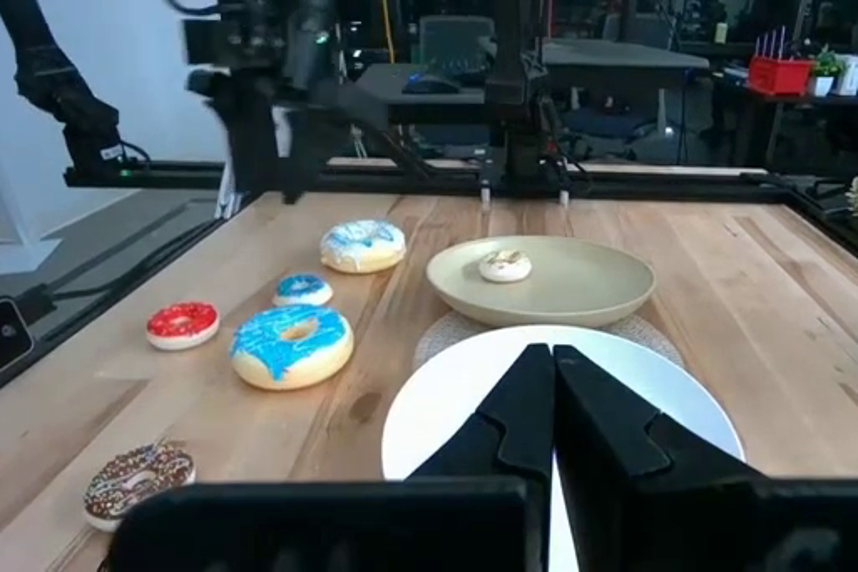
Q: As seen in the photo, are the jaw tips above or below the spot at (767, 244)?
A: below
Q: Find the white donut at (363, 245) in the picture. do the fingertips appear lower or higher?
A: lower
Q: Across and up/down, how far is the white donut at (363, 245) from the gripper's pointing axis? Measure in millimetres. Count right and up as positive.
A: (-148, -104)
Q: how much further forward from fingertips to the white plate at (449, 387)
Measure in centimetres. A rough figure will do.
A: 20
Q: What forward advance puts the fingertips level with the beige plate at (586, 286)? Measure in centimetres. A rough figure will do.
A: 36
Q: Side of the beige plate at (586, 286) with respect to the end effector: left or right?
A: right
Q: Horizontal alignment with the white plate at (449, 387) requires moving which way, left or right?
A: left
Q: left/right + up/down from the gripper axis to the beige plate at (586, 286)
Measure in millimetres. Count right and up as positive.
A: (62, -129)
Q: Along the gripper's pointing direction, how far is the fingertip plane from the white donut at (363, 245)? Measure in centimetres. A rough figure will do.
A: 41
